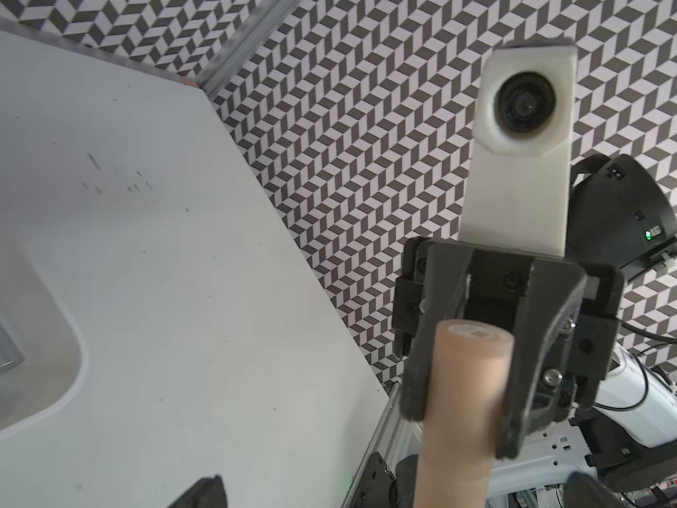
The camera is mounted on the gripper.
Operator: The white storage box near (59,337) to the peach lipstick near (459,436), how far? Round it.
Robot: 35 centimeters
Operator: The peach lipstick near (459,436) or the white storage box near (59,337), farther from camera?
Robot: The white storage box
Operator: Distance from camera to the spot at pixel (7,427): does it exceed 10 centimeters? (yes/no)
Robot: Yes
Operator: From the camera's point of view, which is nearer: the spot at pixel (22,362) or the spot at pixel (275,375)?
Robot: The spot at pixel (22,362)
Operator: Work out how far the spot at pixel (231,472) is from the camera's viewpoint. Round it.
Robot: 41 centimeters
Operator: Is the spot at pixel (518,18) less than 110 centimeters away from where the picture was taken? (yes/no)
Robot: Yes
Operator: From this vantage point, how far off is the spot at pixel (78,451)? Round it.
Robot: 32 centimeters
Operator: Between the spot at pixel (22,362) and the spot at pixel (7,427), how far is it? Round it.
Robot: 9 centimeters
